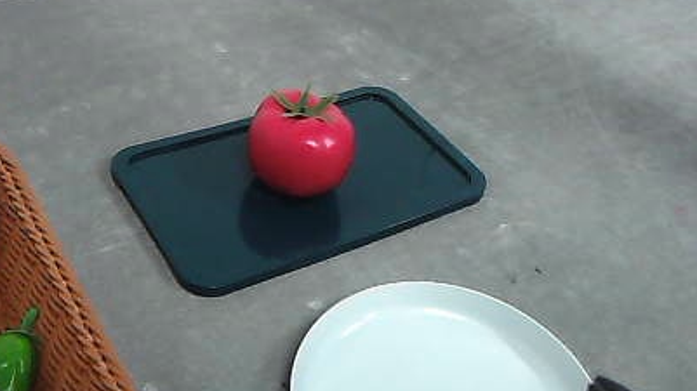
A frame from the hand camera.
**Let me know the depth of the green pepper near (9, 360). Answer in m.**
About 0.419 m.

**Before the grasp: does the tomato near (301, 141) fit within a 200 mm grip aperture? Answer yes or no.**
Yes.

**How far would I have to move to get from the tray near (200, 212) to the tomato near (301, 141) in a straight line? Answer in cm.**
About 9.2 cm.

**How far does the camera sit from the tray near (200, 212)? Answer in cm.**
About 57.6 cm.

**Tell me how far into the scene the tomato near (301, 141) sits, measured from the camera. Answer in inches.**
About 21.9 in.

